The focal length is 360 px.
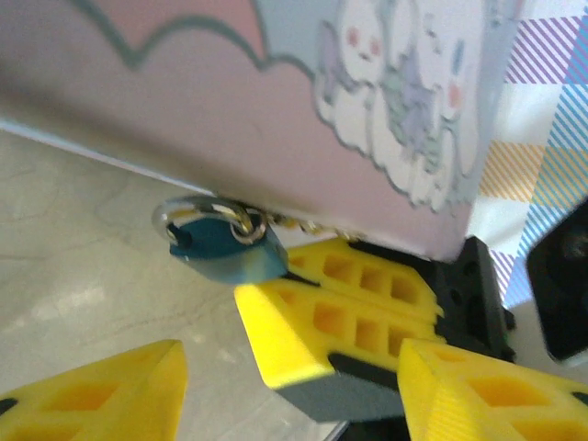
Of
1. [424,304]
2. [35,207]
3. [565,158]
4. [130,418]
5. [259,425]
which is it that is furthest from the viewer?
[565,158]

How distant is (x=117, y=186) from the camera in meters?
0.108

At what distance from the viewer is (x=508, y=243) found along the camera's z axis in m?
0.588

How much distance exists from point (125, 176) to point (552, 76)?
63.1 centimetres

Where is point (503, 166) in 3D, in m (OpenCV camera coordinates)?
(0.346, -0.088, 0.575)

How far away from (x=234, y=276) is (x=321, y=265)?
3.5 cm

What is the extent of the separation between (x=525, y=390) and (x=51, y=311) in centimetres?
11.7

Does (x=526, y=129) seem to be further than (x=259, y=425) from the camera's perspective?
Yes

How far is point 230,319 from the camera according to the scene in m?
0.164

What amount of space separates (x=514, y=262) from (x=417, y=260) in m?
0.559

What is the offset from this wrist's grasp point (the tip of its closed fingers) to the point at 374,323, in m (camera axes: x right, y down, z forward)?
(0.026, -0.004, 0.018)

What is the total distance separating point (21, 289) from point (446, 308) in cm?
13.1

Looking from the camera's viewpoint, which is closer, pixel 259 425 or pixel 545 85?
pixel 259 425

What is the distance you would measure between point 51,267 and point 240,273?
52mm

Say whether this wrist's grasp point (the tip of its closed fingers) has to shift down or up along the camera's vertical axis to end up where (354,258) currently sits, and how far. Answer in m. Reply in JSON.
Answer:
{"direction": "up", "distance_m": 0.022}

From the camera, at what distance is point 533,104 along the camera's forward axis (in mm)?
539

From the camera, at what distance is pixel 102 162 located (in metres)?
0.102

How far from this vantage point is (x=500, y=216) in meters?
0.589

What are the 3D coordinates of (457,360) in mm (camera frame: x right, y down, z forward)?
(36, 30, 76)

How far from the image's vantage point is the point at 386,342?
4.22 inches

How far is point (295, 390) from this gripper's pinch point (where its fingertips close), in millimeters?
27

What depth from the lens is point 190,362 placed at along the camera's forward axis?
0.150 metres

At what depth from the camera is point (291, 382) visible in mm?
109

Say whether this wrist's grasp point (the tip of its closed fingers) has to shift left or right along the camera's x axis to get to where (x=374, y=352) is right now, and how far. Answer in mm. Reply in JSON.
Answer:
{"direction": "right", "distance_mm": 24}

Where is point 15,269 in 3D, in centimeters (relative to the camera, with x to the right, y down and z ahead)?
(-7.0, 1.2, 9.1)

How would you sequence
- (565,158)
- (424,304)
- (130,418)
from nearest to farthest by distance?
(130,418)
(424,304)
(565,158)

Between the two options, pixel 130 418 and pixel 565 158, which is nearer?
pixel 130 418
